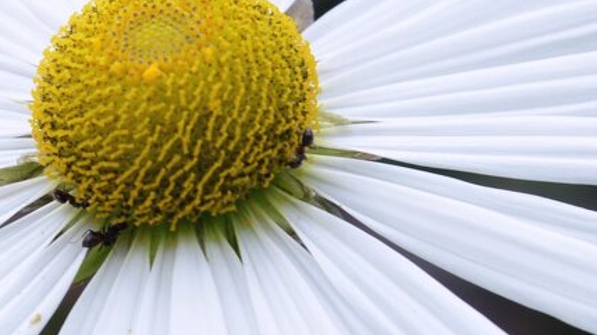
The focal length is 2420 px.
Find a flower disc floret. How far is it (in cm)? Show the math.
Pixel: (173, 99)
Opposite edges: (36, 143), (312, 54)
Size in the image = sqrt((312 - 36)^2 + (143 - 54)^2) = 290 px
Physical size: about 1.7 cm
Distance from the camera = focal length * physical size / size in the image = 2420 * 1.7 / 290 = 14.2 cm
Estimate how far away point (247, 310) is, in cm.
13.8
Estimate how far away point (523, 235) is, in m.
0.133
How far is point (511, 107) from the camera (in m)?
0.141
